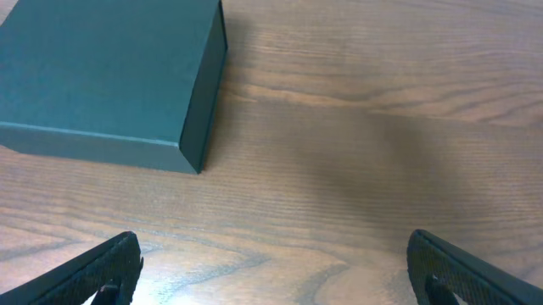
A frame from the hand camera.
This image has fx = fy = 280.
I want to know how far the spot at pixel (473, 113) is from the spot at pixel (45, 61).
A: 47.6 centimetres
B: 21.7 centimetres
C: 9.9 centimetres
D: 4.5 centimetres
A
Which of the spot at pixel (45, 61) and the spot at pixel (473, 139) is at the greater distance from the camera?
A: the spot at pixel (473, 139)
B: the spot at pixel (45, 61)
A
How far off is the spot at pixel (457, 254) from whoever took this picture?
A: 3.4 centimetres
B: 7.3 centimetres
B
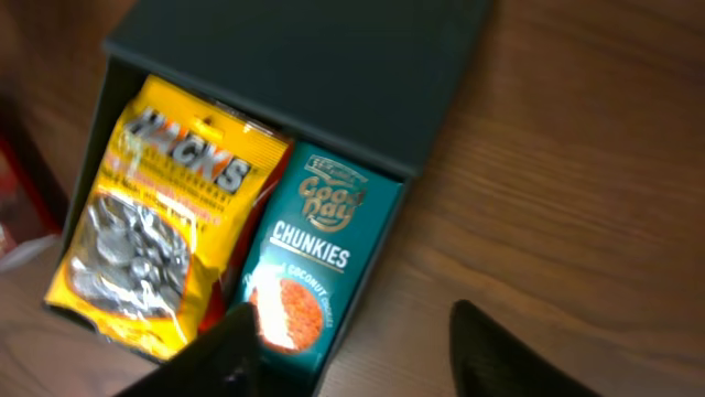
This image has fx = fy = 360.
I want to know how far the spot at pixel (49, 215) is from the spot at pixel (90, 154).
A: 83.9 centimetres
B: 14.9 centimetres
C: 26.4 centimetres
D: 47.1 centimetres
B
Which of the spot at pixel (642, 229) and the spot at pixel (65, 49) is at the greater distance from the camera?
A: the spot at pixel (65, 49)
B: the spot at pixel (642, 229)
A
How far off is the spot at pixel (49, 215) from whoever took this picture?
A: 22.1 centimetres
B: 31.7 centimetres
B
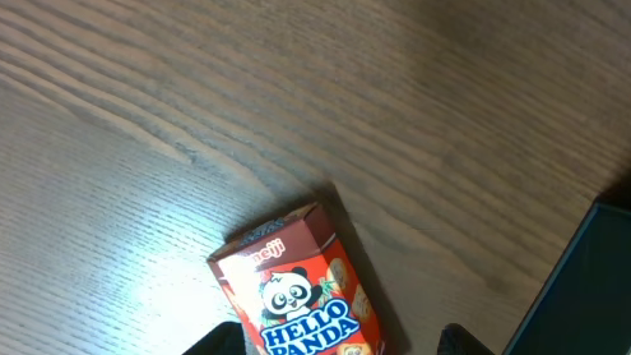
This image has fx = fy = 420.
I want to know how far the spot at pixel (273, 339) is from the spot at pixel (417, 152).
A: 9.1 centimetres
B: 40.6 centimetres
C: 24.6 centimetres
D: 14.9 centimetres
D
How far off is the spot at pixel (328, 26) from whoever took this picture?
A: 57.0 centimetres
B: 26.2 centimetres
B
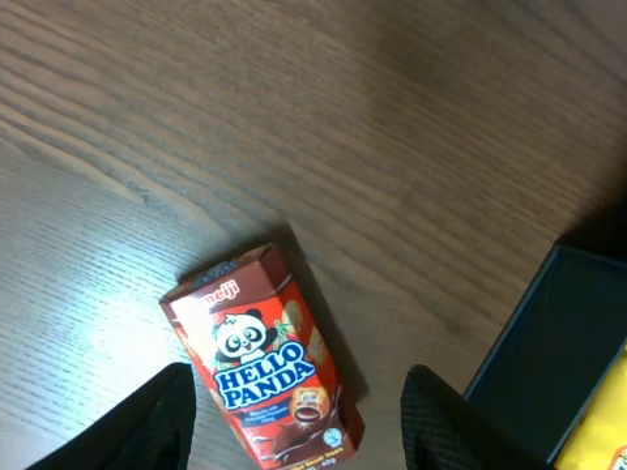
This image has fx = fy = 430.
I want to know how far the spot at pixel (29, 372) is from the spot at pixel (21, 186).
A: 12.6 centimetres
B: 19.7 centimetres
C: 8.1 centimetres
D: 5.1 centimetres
A
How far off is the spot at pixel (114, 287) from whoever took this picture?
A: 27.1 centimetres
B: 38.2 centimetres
A
